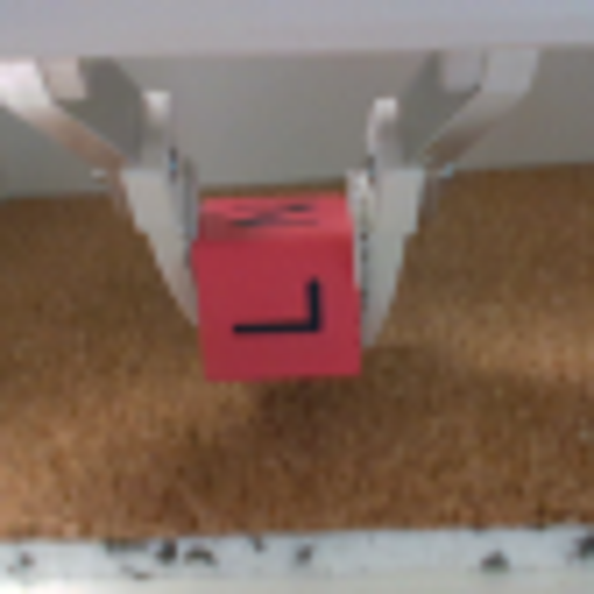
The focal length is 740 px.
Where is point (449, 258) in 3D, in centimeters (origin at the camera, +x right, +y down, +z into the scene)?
(5.3, -1.5, 27.0)

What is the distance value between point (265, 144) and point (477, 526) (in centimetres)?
29.8

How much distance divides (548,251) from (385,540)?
0.160 m

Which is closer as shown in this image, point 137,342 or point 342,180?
point 137,342

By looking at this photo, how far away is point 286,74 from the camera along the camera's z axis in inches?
15.39

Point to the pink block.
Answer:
(279, 307)

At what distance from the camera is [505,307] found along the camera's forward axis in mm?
226

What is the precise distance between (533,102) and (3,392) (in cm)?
28.8

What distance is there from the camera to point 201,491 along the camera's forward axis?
6.08 inches

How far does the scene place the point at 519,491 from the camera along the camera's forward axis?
14.7 cm

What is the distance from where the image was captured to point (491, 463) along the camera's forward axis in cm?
15.6

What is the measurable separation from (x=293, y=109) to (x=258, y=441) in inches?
10.39

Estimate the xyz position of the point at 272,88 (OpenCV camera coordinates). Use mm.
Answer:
(-17, -111, 394)

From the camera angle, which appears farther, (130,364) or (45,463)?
(130,364)

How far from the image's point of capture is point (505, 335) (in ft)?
0.683

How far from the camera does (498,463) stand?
15.5 cm

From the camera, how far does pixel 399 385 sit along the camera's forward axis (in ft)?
0.614

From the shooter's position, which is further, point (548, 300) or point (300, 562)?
point (548, 300)
